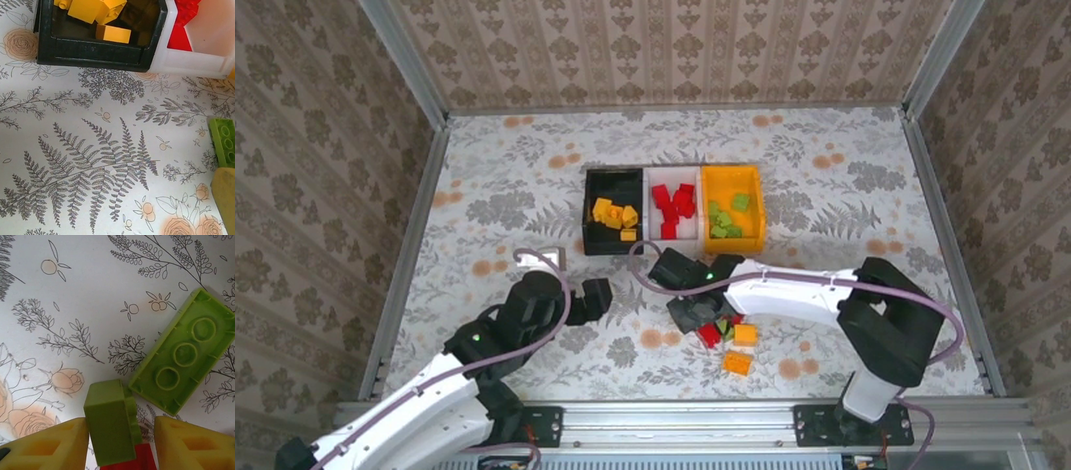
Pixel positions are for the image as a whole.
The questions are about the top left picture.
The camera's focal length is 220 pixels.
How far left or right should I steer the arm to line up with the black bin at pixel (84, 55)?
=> Probably 0.015 m left.
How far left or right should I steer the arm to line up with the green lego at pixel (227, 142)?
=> Probably 0.159 m right.
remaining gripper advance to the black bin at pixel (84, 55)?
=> It's 0.143 m.
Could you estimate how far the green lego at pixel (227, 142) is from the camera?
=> Maybe 0.275 m.
